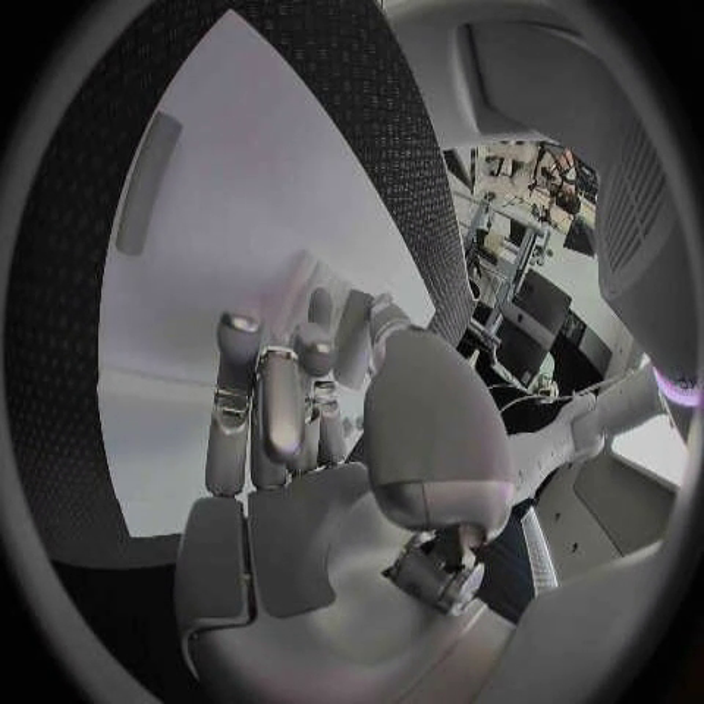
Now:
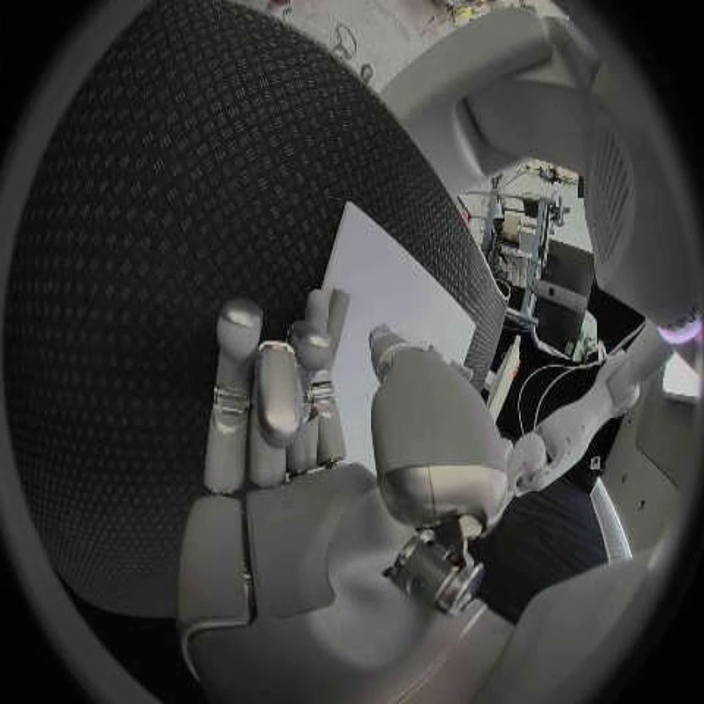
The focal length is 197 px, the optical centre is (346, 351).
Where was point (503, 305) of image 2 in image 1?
[471, 307]
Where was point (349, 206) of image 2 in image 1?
[240, 24]
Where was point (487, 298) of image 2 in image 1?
[456, 286]
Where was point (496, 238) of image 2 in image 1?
[475, 247]
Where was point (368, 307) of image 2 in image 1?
[246, 183]
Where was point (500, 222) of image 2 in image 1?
[483, 235]
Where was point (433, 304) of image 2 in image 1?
[377, 241]
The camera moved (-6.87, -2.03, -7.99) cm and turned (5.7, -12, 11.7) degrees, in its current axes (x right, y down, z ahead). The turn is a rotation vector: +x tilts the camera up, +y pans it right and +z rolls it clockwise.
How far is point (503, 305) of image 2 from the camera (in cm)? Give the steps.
Match in image 1: (471, 307)
Lens distortion: too large to triangulate
Depth ≈ 53.7 cm
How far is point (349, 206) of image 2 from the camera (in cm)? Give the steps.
Match in image 1: (240, 24)
Lens distortion: too large to triangulate
Depth ≈ 13.6 cm
